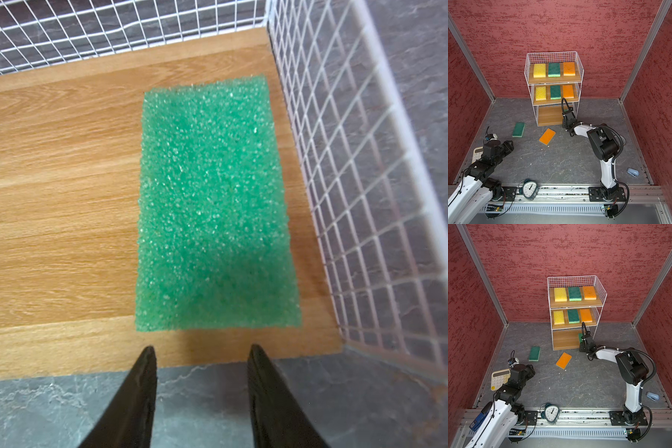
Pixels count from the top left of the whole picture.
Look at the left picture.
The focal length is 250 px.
Is the bottom board at [0, 193] positioned to the left or right of the gripper in this frame?
left
Estimate the distance from the fingertips to the green sponge at [212, 201]. (in cm)
6.2 cm
